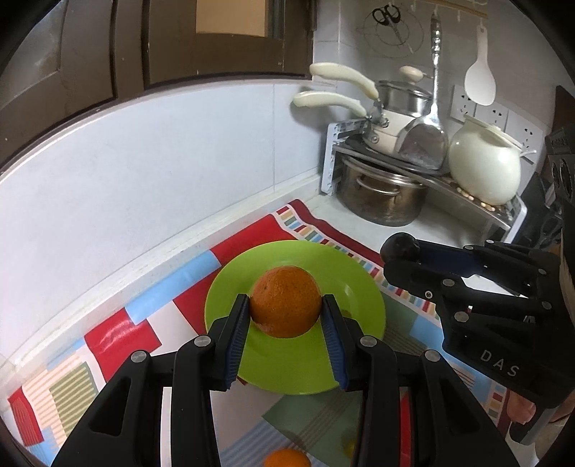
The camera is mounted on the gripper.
The actual distance between the spot at (174, 179) and the spot at (347, 384) is close to 27.1 cm.
Out of the spot at (294, 320) and the spot at (174, 179), the one further from the camera is the spot at (174, 179).
Out of the spot at (113, 157) and the spot at (382, 181), the one further from the camera is the spot at (382, 181).
Of the spot at (347, 384) and the spot at (224, 62), the one nearer the lens is the spot at (347, 384).
